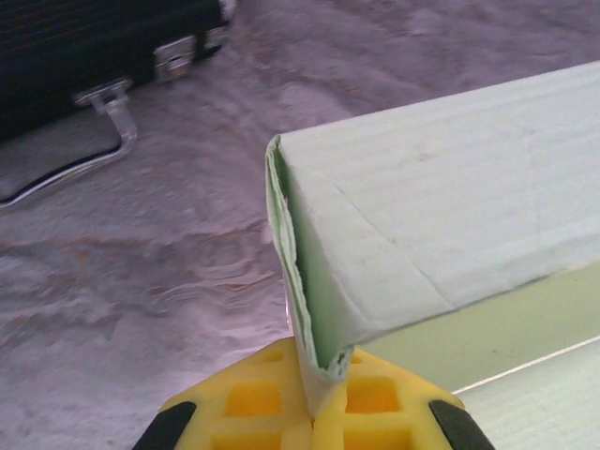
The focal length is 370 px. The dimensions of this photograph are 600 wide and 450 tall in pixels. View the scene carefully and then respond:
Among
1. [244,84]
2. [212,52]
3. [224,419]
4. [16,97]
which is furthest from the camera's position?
[244,84]

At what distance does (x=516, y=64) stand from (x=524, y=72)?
15 mm

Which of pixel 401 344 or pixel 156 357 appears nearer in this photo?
pixel 401 344

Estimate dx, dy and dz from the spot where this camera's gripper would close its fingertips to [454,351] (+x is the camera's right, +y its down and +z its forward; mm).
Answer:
(55, 12, 44)

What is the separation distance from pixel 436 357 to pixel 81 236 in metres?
0.23

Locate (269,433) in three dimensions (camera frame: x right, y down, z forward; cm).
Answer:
(-0.5, 3.3, 5.7)

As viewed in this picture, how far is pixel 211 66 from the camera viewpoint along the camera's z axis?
29.5cm

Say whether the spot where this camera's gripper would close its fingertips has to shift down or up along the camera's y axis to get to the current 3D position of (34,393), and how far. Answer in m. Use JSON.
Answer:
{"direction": "down", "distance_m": 0.065}

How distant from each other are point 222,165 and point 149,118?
0.205 ft

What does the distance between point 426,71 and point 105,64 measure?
30.1cm

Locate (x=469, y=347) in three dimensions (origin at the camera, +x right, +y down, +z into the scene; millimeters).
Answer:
(62, 46, 138)

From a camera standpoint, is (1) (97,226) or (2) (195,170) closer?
(1) (97,226)

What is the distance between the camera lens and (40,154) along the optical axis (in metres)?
0.24

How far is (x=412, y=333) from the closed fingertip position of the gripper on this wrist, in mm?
62

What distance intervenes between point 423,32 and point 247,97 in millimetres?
218

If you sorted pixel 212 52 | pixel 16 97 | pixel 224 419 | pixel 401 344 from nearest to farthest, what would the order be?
1. pixel 224 419
2. pixel 401 344
3. pixel 16 97
4. pixel 212 52

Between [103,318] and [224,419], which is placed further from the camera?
[103,318]

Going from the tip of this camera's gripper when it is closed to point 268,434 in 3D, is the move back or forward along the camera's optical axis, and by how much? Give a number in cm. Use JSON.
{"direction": "back", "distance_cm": 3.6}

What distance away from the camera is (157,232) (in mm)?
259

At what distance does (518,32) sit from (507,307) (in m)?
0.45

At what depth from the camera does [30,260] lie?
9.00 inches

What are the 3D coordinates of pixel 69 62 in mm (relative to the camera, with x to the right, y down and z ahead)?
(-129, -90, 201)

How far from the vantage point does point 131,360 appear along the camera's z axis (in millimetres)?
239

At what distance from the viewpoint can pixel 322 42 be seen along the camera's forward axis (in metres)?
0.34

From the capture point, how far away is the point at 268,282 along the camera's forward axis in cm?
28.1

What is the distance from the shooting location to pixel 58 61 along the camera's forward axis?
197 millimetres

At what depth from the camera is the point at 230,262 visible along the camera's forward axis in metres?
0.27
